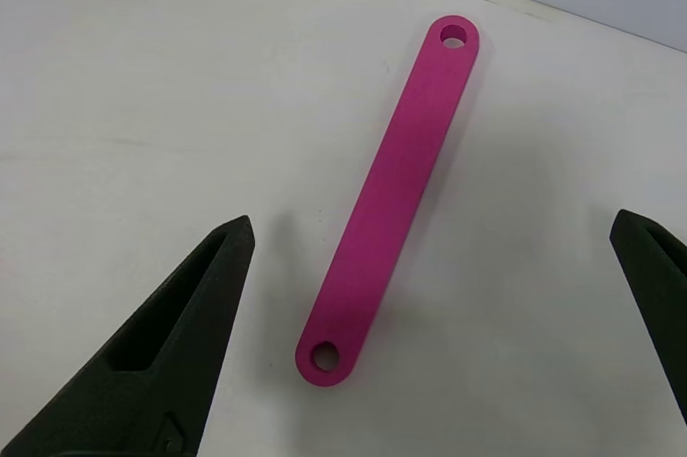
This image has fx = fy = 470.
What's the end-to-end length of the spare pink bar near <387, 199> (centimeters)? 13.2 centimeters
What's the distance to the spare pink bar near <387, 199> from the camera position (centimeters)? 14.8 centimeters
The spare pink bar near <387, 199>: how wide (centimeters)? 1.9 centimeters
